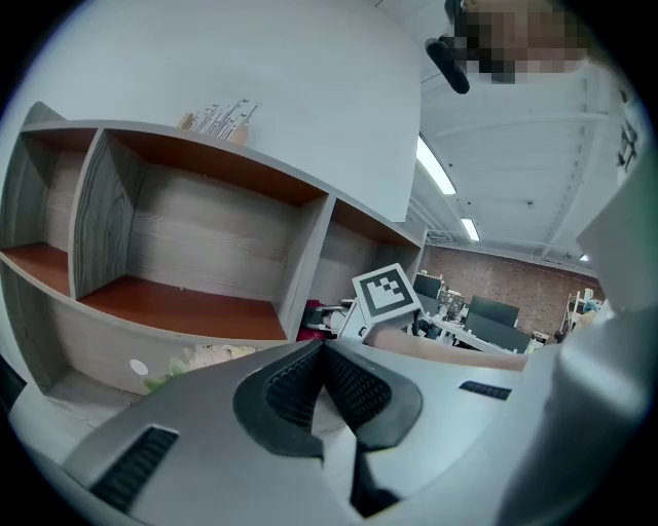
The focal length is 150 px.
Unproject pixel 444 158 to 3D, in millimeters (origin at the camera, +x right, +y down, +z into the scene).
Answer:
(1629, -1477, 1628)

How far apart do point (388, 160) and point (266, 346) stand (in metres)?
0.541

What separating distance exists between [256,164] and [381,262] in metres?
0.365

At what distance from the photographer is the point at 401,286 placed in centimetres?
17.3

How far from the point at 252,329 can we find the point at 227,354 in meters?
0.051

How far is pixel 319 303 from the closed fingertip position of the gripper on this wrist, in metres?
0.150

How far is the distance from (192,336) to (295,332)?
5.10 inches

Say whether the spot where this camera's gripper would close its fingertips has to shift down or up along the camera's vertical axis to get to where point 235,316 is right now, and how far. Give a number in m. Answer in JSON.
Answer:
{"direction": "down", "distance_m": 0.028}

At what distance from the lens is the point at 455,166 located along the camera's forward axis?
1.672m

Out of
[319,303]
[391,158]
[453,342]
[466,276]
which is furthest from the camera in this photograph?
[466,276]

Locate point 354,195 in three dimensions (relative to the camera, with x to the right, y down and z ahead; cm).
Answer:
(6.4, -16.9, 36.5)

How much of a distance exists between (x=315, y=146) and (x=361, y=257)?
294 mm

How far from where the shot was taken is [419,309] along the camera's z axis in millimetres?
163

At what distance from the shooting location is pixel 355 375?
2.85 inches

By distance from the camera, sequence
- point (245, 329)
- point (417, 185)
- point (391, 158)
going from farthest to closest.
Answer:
point (417, 185), point (391, 158), point (245, 329)

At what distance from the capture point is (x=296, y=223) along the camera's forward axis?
0.273m

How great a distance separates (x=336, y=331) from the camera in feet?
0.625

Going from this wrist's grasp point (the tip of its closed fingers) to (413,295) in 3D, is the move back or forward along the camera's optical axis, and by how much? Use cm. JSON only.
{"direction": "forward", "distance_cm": 5.2}

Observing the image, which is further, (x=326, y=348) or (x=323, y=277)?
(x=323, y=277)

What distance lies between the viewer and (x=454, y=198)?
2.445 m

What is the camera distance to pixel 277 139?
0.825 feet

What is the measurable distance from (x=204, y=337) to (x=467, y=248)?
5704mm

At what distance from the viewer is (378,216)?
0.239 meters

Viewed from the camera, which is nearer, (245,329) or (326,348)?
(326,348)

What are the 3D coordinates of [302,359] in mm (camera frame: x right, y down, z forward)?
(-15, 56, 81)

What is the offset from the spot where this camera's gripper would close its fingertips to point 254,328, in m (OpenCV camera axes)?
(-0.113, 0.039, 0.089)

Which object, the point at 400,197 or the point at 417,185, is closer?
the point at 400,197
